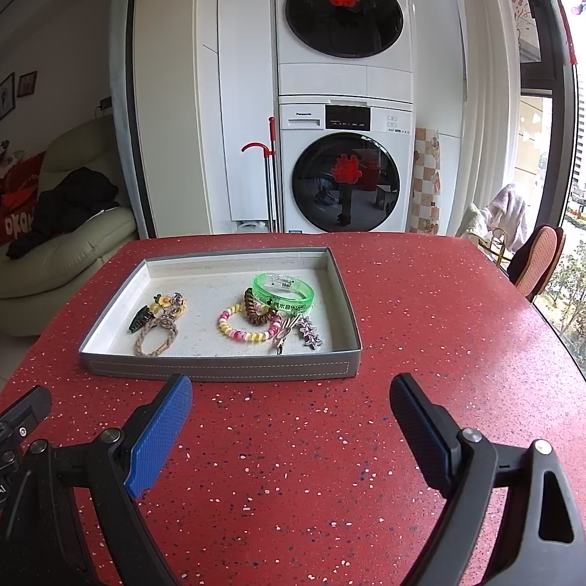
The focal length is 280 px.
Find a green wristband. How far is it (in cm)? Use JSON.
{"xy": [303, 291], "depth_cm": 35.2}
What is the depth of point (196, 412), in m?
0.230
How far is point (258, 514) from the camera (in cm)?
15.8
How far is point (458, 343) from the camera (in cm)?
28.5
